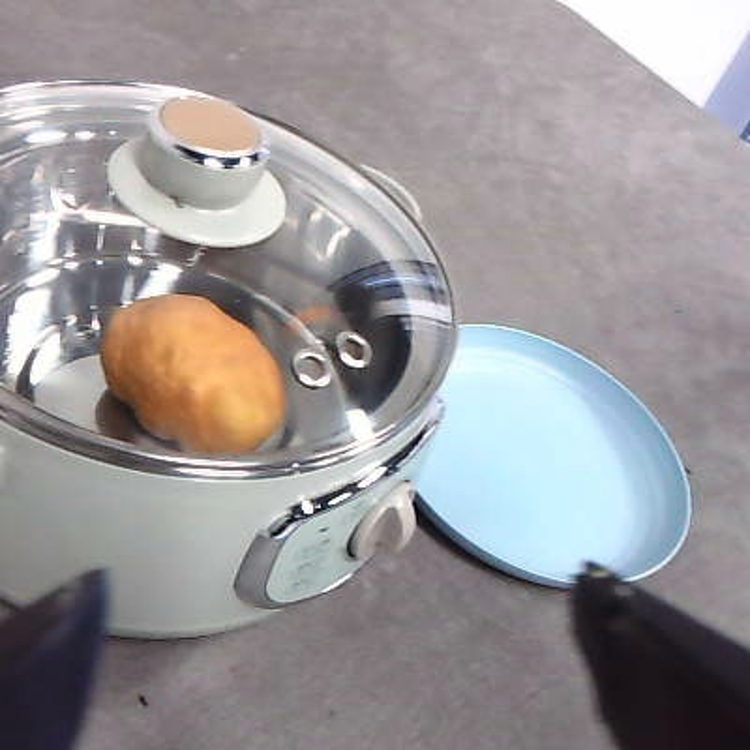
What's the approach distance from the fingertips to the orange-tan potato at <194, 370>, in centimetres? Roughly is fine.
roughly 23 centimetres
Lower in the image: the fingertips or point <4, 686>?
point <4, 686>
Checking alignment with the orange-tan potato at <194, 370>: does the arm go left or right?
left
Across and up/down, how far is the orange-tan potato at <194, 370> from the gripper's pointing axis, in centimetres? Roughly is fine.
left: 6 centimetres; down: 4 centimetres
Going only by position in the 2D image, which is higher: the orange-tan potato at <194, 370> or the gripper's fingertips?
the orange-tan potato at <194, 370>
